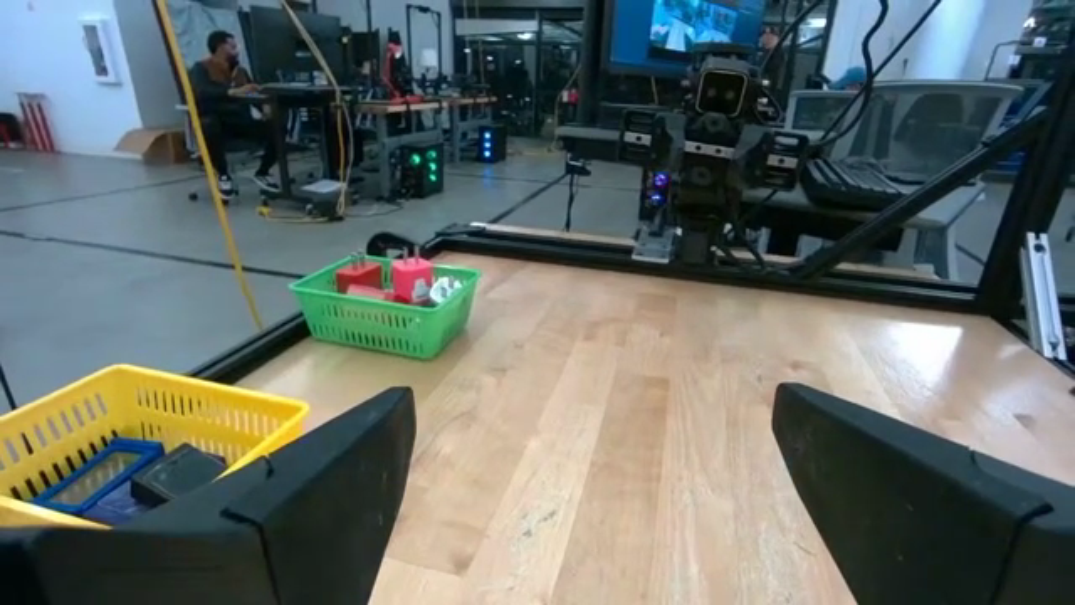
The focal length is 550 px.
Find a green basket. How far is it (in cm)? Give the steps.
Location: (360, 321)
Edges: (300, 303), (467, 314)
Apparent size = √((467 − 300)² + (314 − 303)²) = 167 px
True size ≈ 15.7 cm
Distance from the camera = focal length × true size / apparent size = 550 × 15.7 / 167 = 51.7 cm
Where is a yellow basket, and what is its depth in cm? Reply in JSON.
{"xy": [131, 402], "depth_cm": 35.7}
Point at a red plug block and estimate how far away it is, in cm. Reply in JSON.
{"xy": [412, 269], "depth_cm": 52.9}
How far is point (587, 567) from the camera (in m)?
0.30
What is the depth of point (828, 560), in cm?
30.6
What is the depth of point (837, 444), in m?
0.09
